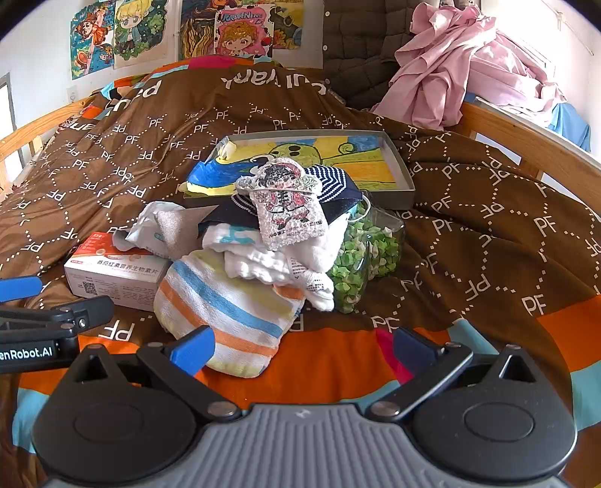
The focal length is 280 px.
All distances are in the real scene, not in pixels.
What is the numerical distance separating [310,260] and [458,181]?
11.02 inches

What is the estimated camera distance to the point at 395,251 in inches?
11.59

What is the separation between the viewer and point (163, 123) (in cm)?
55.5

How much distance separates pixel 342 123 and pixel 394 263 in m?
0.433

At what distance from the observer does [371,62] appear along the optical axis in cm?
64.7

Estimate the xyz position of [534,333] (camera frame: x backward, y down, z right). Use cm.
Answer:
(-18.5, 6.7, 21.3)

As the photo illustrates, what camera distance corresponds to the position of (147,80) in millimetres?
627

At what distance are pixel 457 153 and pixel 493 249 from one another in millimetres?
183

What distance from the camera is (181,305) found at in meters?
0.221

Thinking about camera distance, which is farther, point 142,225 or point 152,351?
point 142,225

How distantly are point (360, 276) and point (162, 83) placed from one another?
2.536 feet

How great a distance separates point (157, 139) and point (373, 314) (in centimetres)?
59.4

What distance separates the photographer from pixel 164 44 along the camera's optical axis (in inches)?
31.27

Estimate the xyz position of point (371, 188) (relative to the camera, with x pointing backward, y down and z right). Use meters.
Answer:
(-0.432, -0.118, 0.109)

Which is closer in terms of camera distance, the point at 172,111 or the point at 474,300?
the point at 474,300

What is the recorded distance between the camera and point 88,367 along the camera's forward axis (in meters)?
0.060

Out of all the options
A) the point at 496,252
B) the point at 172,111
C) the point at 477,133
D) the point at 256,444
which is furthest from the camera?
the point at 172,111

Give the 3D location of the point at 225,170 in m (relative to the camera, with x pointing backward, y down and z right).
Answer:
(-0.508, -0.177, -0.154)

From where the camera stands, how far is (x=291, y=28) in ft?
2.866

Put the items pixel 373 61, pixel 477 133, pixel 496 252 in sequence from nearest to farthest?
pixel 496 252
pixel 477 133
pixel 373 61

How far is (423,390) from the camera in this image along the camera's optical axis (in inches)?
2.33

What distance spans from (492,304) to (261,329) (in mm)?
227

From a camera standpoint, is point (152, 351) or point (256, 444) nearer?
point (256, 444)
